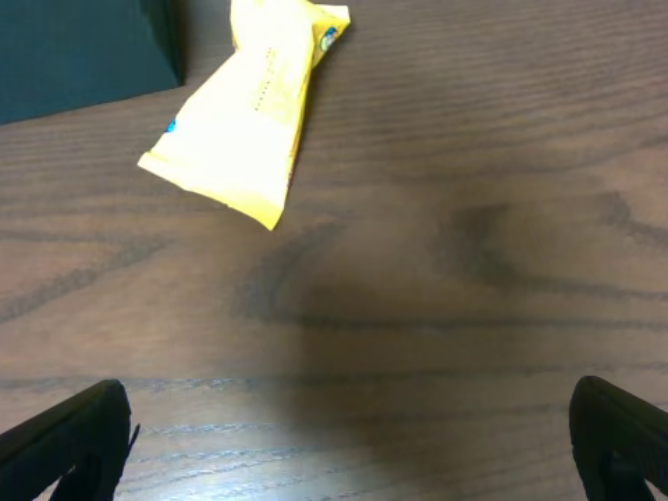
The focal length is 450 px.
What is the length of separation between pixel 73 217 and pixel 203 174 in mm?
70

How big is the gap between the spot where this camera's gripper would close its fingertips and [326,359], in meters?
0.100

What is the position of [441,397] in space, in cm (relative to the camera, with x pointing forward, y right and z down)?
(18.8, 4.5, 6.1)

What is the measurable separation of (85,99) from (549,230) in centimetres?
23.7

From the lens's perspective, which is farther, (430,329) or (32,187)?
(32,187)

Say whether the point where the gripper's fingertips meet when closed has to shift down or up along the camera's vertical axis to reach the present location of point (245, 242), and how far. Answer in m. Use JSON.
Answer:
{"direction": "up", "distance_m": 0.038}

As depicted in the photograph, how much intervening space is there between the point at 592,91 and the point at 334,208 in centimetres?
15.1

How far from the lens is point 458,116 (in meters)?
0.229

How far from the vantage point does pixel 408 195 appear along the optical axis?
0.709ft

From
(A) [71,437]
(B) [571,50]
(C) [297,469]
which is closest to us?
(A) [71,437]

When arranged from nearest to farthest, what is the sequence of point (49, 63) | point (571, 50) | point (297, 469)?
point (297, 469)
point (49, 63)
point (571, 50)

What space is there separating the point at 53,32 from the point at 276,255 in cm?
13.2

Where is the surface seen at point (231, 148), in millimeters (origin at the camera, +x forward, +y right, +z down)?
(205, -46, -46)

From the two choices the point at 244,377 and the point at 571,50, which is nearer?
the point at 244,377

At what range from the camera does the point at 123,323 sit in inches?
7.89

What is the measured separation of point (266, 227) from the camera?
21.2 cm

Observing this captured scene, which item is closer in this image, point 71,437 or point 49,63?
point 71,437

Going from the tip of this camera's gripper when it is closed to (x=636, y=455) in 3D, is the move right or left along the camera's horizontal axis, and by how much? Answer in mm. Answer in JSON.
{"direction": "right", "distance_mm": 47}

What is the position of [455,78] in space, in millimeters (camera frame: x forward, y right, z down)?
(236, 65, -91)

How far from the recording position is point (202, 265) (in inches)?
8.18

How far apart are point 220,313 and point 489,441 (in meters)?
0.125

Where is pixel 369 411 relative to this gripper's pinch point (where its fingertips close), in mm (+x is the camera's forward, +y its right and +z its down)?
(92, 13, 32)

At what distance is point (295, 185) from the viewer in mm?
219

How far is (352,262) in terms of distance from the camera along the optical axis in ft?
0.678

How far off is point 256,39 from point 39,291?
15.1 cm

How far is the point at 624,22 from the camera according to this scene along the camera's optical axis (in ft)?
0.807

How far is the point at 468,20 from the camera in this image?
9.78 inches
